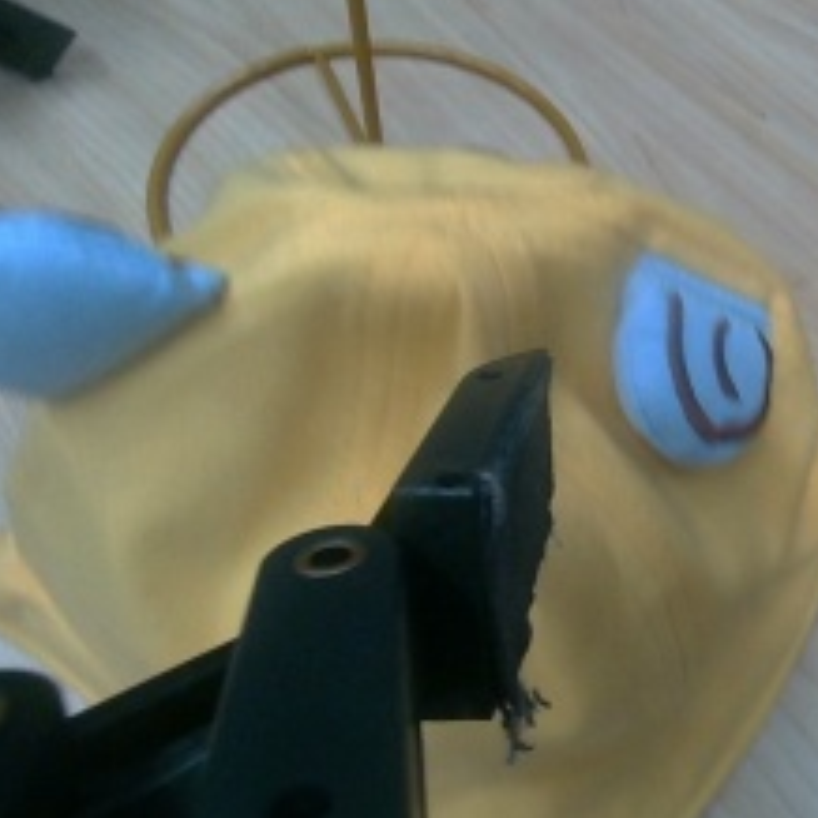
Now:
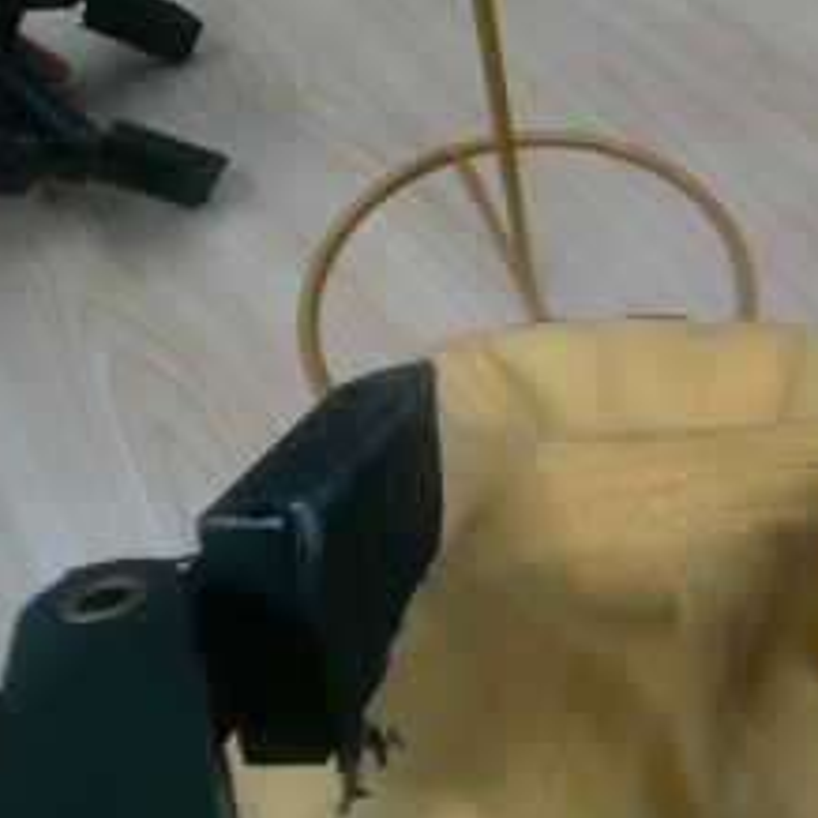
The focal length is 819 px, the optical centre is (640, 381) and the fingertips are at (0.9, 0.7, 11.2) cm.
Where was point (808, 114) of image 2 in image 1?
[653, 51]
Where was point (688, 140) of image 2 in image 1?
[541, 64]
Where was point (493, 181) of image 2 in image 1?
[351, 82]
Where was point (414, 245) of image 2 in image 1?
[270, 135]
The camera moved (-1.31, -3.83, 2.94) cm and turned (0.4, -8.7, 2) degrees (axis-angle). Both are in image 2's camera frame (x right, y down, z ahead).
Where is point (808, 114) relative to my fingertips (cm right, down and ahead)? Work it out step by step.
In image 1: (653, 51)
Lens distortion: small
With the camera's turn undone = (653, 51) rotated by (-0.4, 8.7, -2) degrees = (767, 51)
Disparity in y = 51 − 114 = -63 px
Pixels from centre = 51 − 381 = -330 px
Depth = (focal length × move down − pixels from centre × move ahead) ÷ disparity = (819 × (-3.83) − (-330) × 2.94) ÷ (-63) = (-3136.77 − (-970.2)) ÷ (-63) = -2166.57 ÷ (-63) = 34.4 cm
Right of the camera = (x − centre x) × depth ÷ focal length = (808 − 640) × 34.4 ÷ 819 = 7.1 cm
Down from the camera = (y − centre y) × depth ÷ focal length = (114 − 381) × 34.4 ÷ 819 = -11.2 cm
From the fingertips = (right, down, depth) − fingertips = (7.1, -11.2, 34.4) − (0.9, 0.7, 11.2) = (6.2, -11.9, 23.2) cm
Would the fingertips close on that exact spot? no
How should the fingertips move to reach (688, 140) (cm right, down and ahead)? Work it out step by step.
In image 1: (541, 64)
Lens distortion: small
With the camera's turn undone = (541, 64) rotated by (-0.4, 8.7, -2) degrees = (655, 74)
Disparity in y = 74 − 140 = -66 px
Pixels from centre = 74 − 381 = -307 px
Depth = (focal length × move down − pixels from centre × move ahead) ÷ disparity = (819 × (-3.83) − (-307) × 2.94) ÷ (-66) = (-3136.77 − (-902.58)) ÷ (-66) = -2234.19 ÷ (-66) = 33.9 cm
Right of the camera = (x − centre x) × depth ÷ focal length = (688 − 640) × 33.9 ÷ 819 = 2.0 cm
Down from the camera = (y − centre y) × depth ÷ focal length = (140 − 381) × 33.9 ÷ 819 = -10.0 cm
From the fingertips = (right, down, depth) − fingertips = (2.0, -10.0, 33.9) − (0.9, 0.7, 11.2) = (1.1, -10.7, 22.7) cm
Would the fingertips close on that exact spot? no
